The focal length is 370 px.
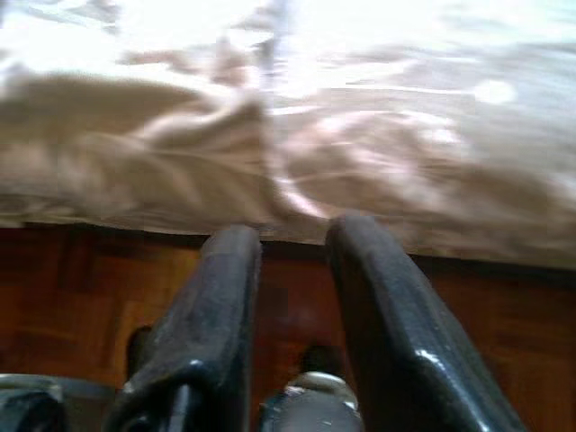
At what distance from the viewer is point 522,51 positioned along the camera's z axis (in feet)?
1.028

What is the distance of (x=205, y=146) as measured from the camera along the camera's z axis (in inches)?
12.51

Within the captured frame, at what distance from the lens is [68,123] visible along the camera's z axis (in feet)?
1.022

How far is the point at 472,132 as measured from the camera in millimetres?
309

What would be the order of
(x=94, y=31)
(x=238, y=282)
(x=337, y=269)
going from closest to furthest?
(x=238, y=282), (x=337, y=269), (x=94, y=31)

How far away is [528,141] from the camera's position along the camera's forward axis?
0.309m

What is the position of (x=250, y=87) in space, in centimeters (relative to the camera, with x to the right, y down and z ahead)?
(-2.7, -10.1, 28.9)

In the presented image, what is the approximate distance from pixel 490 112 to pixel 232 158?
0.228 metres

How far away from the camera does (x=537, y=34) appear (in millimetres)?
316

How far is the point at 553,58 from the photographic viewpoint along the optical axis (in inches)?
12.33

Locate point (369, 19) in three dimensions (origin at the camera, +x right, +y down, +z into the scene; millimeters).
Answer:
(74, -170, 313)

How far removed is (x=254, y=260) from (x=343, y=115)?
251mm

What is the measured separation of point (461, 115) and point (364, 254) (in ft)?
0.933

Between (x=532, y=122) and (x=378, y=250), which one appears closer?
(x=378, y=250)

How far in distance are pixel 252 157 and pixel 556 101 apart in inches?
10.56

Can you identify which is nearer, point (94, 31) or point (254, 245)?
point (254, 245)

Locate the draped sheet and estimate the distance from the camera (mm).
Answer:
(314, 135), 308 mm

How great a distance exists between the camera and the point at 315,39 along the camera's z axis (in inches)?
11.90
